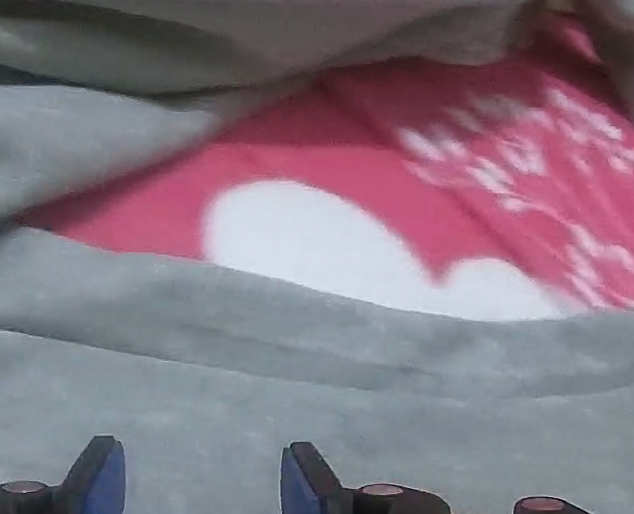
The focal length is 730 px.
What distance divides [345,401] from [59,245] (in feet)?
0.33

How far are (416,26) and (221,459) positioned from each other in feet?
0.77

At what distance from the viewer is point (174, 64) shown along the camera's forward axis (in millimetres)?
273

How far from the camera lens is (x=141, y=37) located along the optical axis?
0.868 feet

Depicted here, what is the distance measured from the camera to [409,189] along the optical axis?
312mm

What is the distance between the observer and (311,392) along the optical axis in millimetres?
216

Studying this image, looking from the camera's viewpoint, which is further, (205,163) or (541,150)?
(541,150)

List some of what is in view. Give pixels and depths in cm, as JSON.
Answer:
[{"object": "pink floral bed cover", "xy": [494, 191], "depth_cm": 33.1}]

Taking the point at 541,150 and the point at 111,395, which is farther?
the point at 541,150

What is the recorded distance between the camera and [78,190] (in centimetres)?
23.4

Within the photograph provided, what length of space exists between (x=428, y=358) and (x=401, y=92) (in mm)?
166

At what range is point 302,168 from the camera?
0.974ft

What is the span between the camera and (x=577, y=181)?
36.4 cm

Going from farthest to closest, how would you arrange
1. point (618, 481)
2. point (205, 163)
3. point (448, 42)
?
point (448, 42)
point (205, 163)
point (618, 481)

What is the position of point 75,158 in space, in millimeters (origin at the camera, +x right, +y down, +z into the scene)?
(-78, -33, 230)

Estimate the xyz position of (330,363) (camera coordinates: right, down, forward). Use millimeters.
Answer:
(4, 32, 225)

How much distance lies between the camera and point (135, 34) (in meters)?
0.26

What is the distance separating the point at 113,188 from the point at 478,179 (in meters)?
0.17
